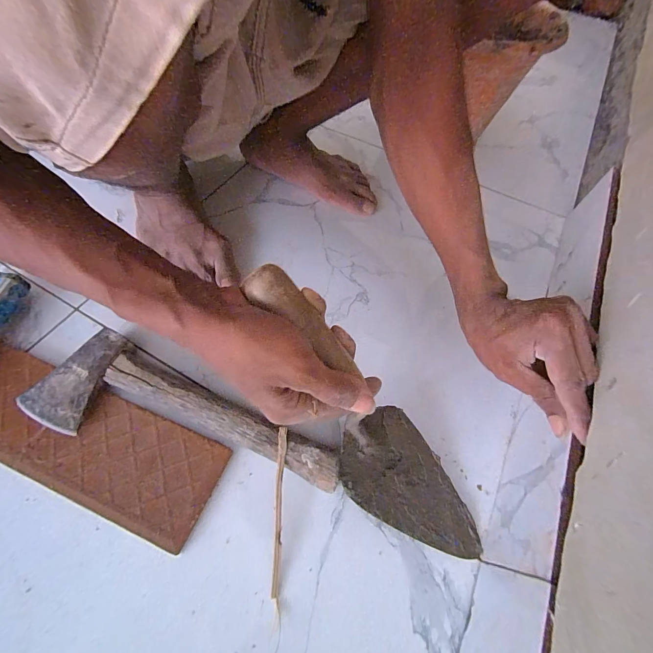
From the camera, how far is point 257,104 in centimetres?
32.9

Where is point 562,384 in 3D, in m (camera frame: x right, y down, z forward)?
(0.180, 0.044, 0.244)

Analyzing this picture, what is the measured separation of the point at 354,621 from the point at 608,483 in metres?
0.213

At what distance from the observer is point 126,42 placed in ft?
0.328

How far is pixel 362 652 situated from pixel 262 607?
0.084m

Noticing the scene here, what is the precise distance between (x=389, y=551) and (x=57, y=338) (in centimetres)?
40.7

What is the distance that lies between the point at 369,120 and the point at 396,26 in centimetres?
41.7

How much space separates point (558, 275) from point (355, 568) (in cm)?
41.7

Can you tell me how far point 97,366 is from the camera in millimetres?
318

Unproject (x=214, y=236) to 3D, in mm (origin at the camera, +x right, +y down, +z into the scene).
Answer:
(-142, -114, 404)

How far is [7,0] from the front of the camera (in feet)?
0.276

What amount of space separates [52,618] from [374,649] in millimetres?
249

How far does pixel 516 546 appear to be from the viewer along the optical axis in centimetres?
24.4

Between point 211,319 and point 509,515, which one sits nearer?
point 211,319

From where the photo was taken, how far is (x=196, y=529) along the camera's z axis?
27.7 centimetres

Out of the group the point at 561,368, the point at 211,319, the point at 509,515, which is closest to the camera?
the point at 211,319

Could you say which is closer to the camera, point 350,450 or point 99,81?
point 99,81

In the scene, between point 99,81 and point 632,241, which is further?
point 632,241

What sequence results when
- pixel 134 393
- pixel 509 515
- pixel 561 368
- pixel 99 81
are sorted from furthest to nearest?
pixel 134 393
pixel 509 515
pixel 561 368
pixel 99 81

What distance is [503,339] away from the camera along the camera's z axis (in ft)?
0.888

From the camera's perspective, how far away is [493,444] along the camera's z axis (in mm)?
328

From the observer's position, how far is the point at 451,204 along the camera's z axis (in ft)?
0.962

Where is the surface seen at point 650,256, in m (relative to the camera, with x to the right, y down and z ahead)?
(0.264, -0.057, 0.261)
